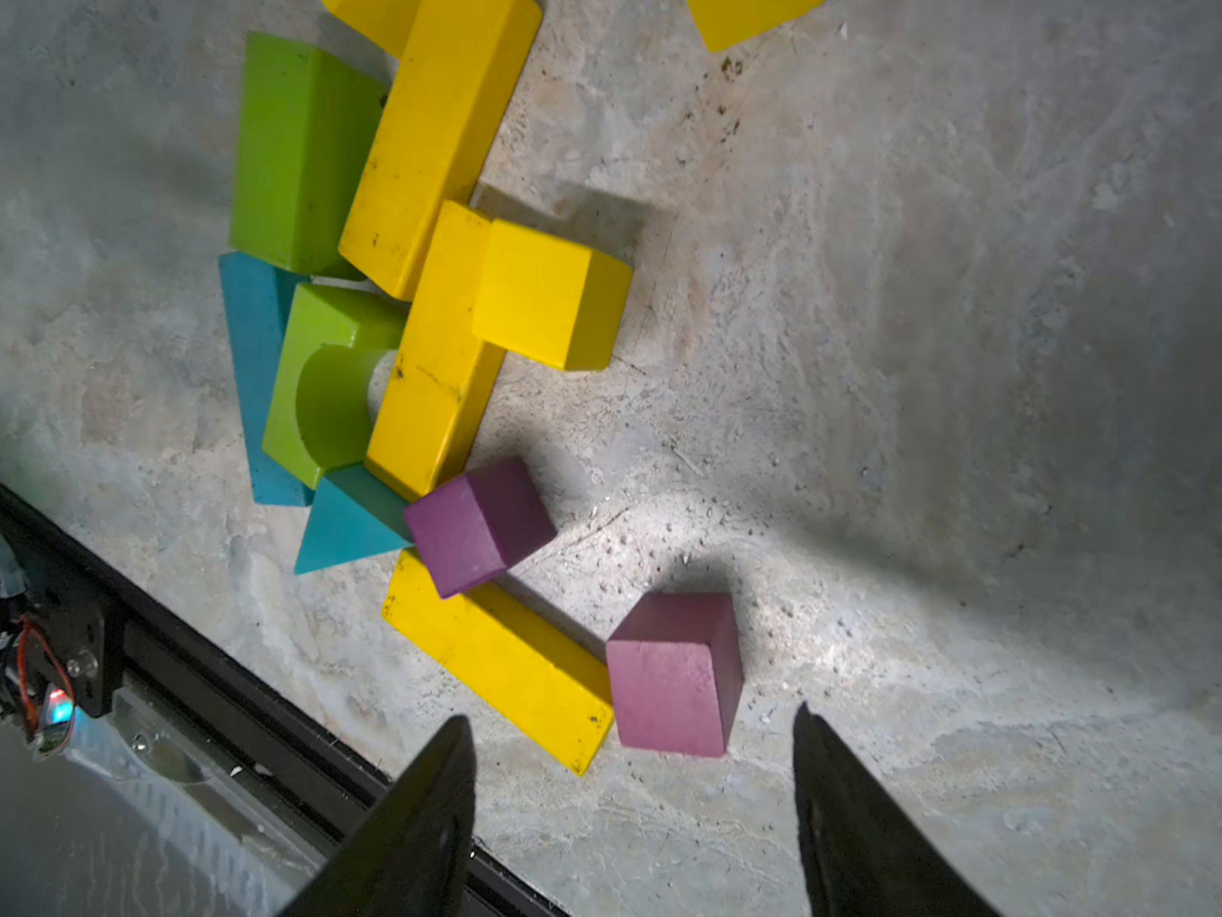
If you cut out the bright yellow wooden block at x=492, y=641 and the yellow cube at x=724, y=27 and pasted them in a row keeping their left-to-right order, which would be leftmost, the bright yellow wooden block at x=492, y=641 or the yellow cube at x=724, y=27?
the bright yellow wooden block
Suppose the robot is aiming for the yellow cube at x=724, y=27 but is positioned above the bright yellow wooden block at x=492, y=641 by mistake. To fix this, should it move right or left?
right
